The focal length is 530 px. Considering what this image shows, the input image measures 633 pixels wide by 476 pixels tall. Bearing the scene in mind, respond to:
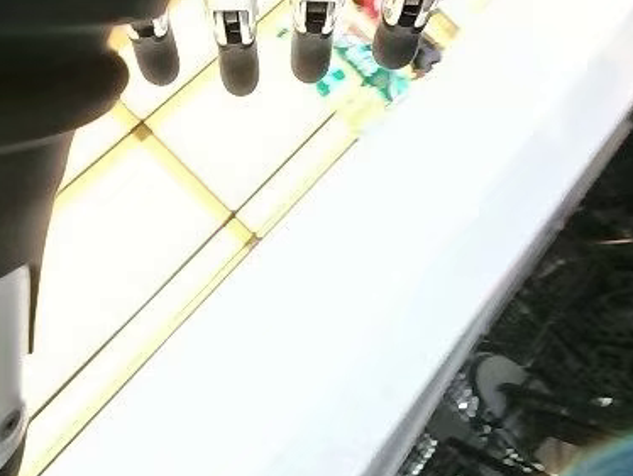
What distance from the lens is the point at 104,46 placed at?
5.8cm

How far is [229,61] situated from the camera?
0.575 ft

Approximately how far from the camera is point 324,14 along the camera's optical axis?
168 millimetres

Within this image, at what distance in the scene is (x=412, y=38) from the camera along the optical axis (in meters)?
0.172

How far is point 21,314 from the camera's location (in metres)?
0.067

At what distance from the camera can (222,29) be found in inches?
6.43

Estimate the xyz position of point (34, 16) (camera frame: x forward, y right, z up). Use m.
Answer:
(0.047, -0.027, 0.021)

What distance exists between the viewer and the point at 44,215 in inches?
2.47

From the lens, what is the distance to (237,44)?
0.169 m

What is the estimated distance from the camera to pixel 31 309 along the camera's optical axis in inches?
2.80

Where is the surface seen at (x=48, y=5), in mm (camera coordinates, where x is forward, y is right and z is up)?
(48, -26, 22)
